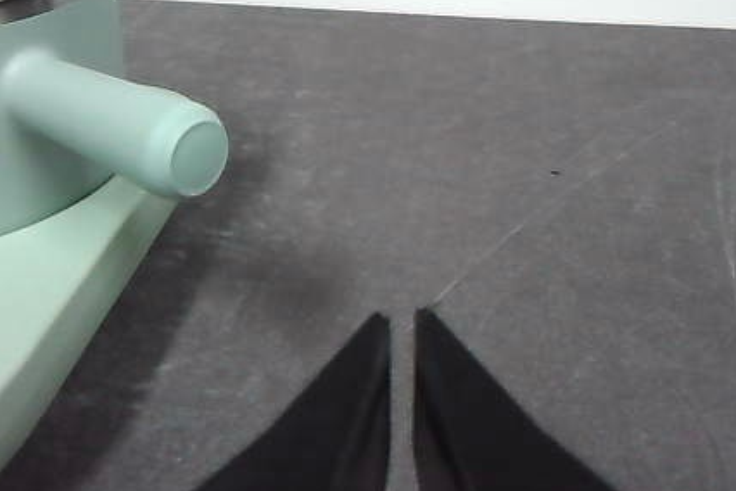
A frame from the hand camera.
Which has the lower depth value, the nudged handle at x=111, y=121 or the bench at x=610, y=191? Closer: the nudged handle
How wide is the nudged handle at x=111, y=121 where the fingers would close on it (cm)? Somewhere near 2.7 centimetres.
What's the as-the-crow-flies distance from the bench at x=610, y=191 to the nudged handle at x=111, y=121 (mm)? Somewhere around 293 millimetres.
